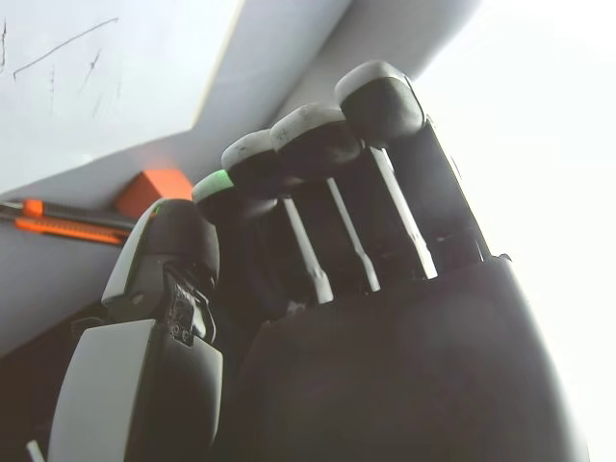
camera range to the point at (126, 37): 7 inches.
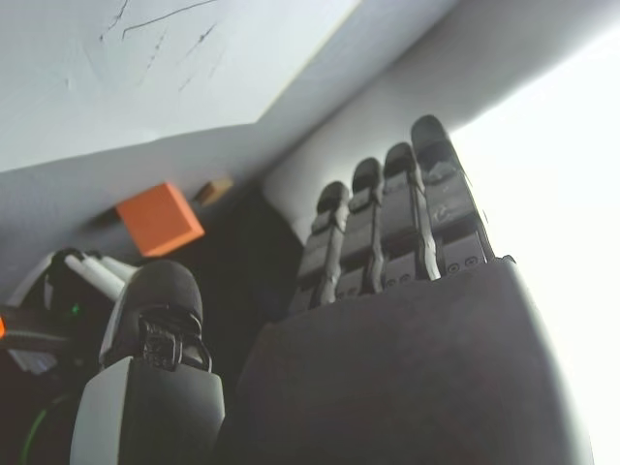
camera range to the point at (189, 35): 6 inches.
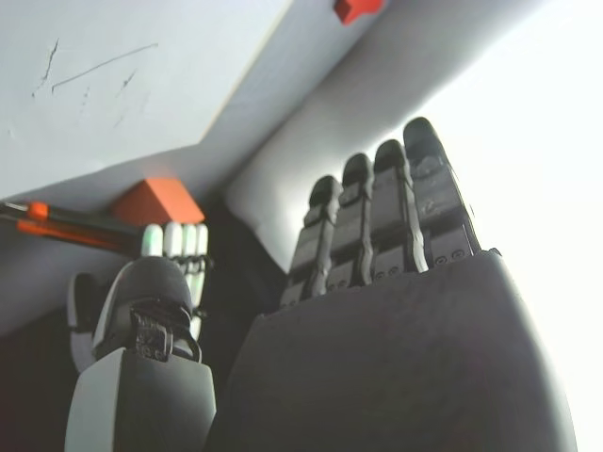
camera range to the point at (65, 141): 8 inches.
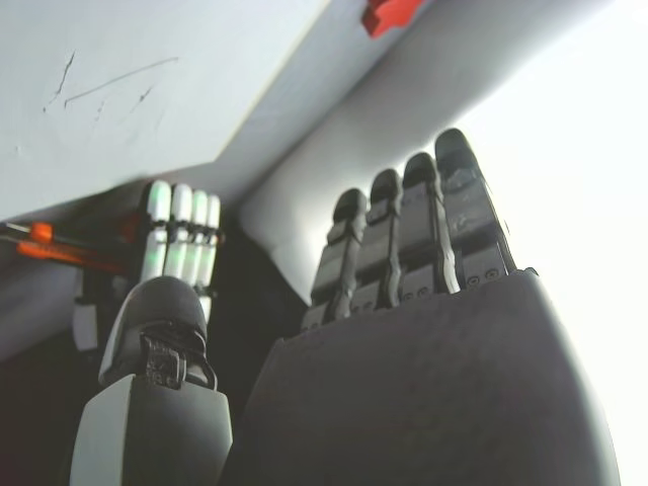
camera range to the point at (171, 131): 9 inches.
